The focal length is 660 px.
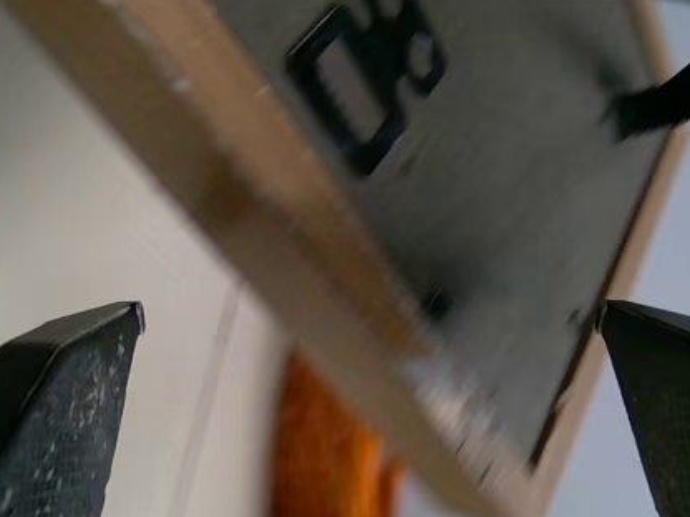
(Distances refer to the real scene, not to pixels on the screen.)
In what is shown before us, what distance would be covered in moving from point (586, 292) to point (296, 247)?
0.114 metres

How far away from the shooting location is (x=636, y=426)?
3.87 inches

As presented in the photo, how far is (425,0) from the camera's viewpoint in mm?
122

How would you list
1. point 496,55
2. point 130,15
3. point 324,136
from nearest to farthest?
point 130,15 → point 324,136 → point 496,55

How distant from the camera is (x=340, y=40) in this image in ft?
0.335

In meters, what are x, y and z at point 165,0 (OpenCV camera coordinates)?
(-0.021, -0.030, 0.075)

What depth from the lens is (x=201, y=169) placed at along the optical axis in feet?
0.285

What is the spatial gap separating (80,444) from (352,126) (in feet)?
0.199

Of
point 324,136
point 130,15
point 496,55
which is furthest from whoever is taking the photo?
point 496,55

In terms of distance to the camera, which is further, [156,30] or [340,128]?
[340,128]

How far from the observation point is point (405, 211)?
11.3 centimetres

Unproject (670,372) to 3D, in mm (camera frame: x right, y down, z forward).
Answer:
(43, 15, 88)

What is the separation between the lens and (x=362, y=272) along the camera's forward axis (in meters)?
0.098

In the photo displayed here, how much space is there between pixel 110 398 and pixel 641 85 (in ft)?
0.669

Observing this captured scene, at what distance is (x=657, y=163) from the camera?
230 mm

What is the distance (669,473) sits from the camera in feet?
0.293

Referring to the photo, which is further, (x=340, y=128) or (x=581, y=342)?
(x=581, y=342)

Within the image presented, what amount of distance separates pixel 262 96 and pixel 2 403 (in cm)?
4.9

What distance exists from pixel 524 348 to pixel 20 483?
11.1 cm

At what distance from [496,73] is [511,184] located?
24 mm

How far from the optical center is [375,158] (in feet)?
0.355

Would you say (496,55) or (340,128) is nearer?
(340,128)

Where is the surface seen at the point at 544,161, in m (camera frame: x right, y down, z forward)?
(0.049, -0.024, 0.161)
